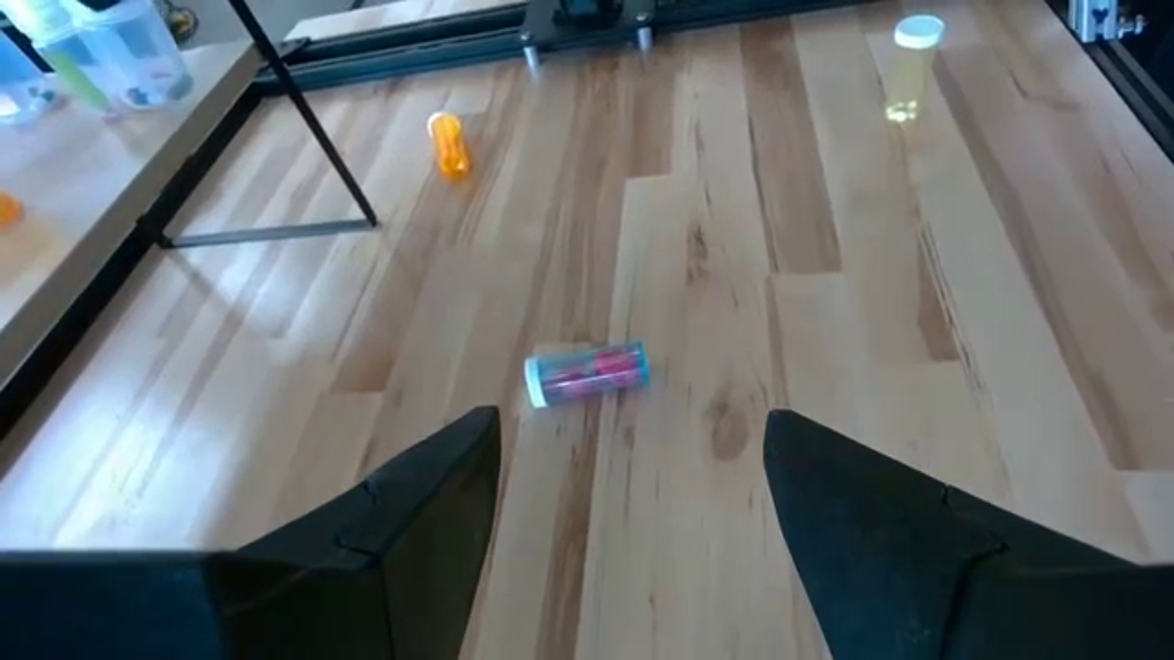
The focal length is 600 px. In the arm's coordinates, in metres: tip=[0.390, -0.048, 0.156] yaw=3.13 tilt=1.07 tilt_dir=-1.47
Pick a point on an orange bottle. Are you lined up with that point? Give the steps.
Orange bottle: pixel (454, 165)
Going straight down, the gripper lands at: (708, 653)
Offset right in the image ~ -0.154 m
Offset up in the image ~ 0.352 m
Image right, in the arm's axes = (cos(yaw), sin(yaw)) = (cos(3.13), sin(3.13)) = (-1.000, 0.012)
Image up, in the arm's axes = (-sin(yaw), cos(yaw)) = (-0.012, -1.000)
Move = offset right * image right + offset up * image up = -0.154 * (-1.000, 0.012) + 0.352 * (-0.012, -1.000) = (0.150, -0.354) m
Target = tip + move = (0.390, -0.048) + (0.150, -0.354) = (0.540, -0.402) m
Distance to move = sqrt(0.150**2 + (-0.354)**2) = 0.384 m
Lined up (within 0.02 m)? 0.384 >= 0.02, so no
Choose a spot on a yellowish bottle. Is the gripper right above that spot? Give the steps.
Yellowish bottle: pixel (919, 33)
Going straight down, the gripper lands at: (708, 653)
Offset right in the image ~ 0.176 m
Offset up in the image ~ 0.322 m
Image right, in the arm's axes = (cos(yaw), sin(yaw)) = (cos(3.13), sin(3.13)) = (-1.000, 0.012)
Image up, in the arm's axes = (-sin(yaw), cos(yaw)) = (-0.012, -1.000)
Move = offset right * image right + offset up * image up = 0.176 * (-1.000, 0.012) + 0.322 * (-0.012, -1.000) = (-0.180, -0.320) m
Target = tip + move = (0.390, -0.048) + (-0.180, -0.320) = (0.210, -0.368) m
Distance to move = sqrt((-0.180)**2 + (-0.320)**2) = 0.367 m
Lined up (within 0.02 m)? 0.367 >= 0.02, so no
